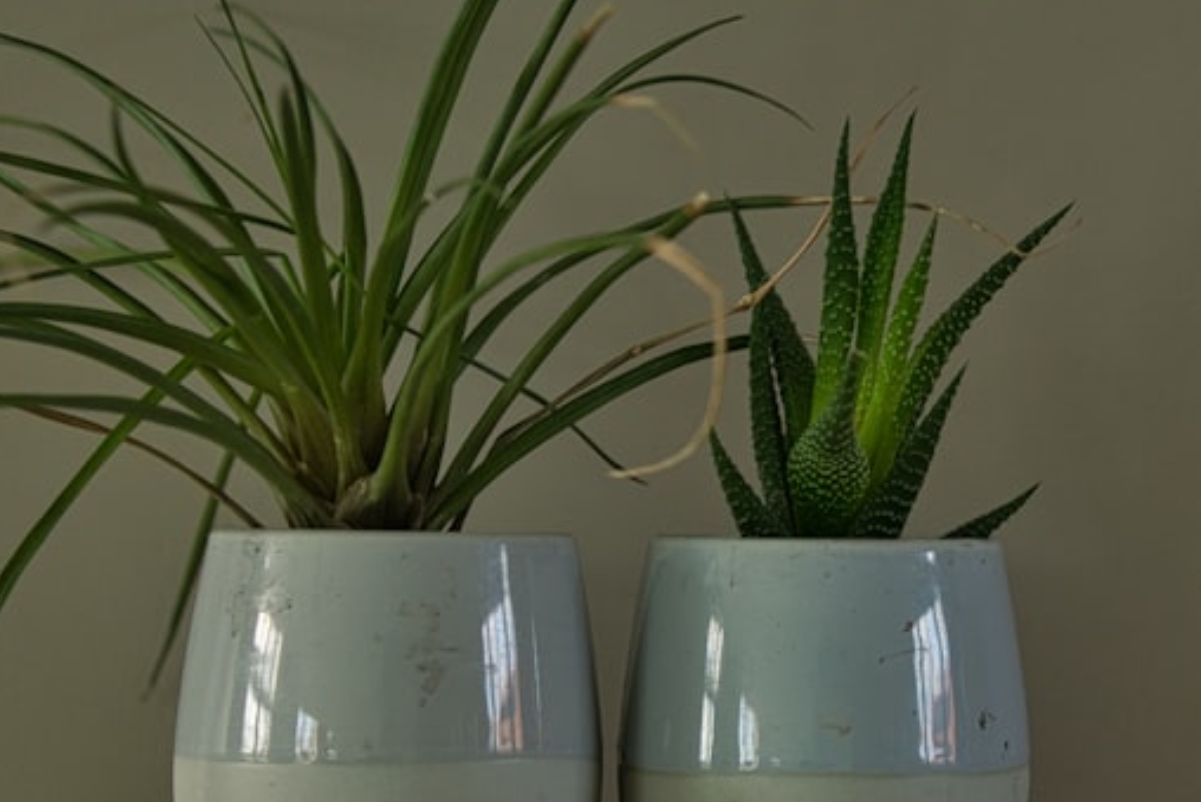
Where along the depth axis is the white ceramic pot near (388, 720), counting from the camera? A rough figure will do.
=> 72cm
